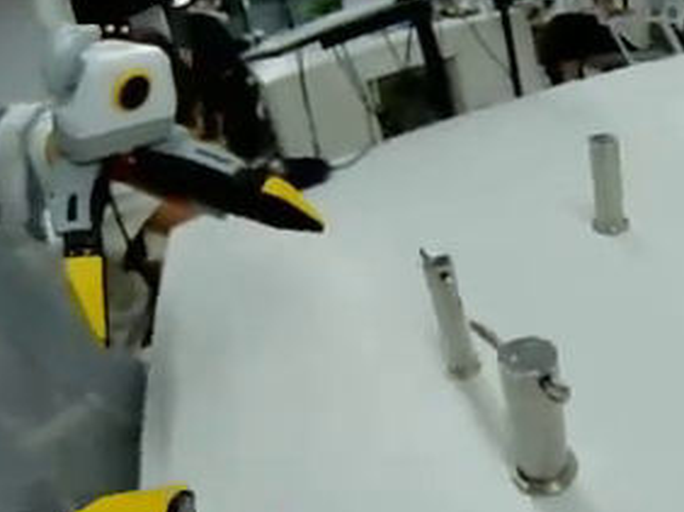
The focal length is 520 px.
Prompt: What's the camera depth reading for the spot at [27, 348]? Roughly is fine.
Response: 0.29 m

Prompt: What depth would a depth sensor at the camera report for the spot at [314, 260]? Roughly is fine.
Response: 0.41 m

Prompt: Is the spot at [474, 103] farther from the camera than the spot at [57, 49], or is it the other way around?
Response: the spot at [474, 103]

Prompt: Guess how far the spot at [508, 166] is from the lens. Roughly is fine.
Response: 0.46 m

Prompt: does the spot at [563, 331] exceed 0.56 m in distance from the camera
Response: no

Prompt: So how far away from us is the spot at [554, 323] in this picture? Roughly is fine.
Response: 0.25 m

